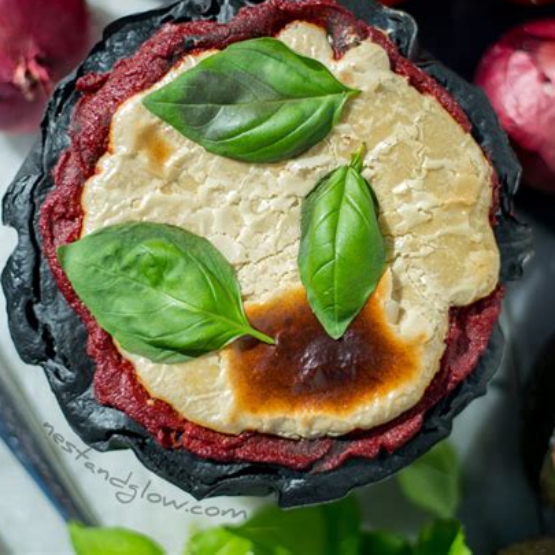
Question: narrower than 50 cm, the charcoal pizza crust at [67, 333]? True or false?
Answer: true

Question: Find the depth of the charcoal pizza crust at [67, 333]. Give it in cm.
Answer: roughly 66.0 cm

